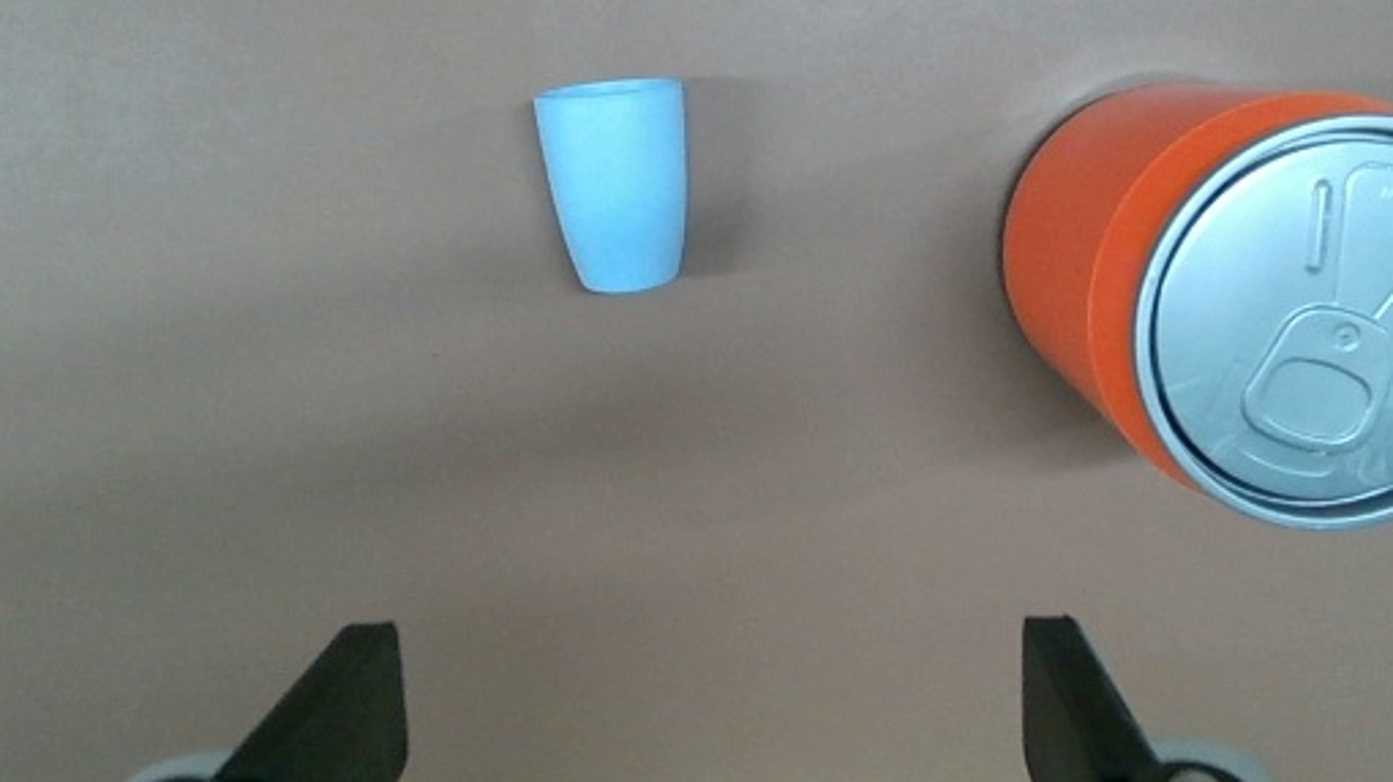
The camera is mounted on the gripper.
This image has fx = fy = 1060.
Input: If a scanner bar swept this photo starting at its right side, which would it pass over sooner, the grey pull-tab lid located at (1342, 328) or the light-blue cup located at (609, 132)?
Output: the grey pull-tab lid
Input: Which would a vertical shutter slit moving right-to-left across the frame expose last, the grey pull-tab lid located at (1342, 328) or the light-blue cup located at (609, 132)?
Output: the light-blue cup
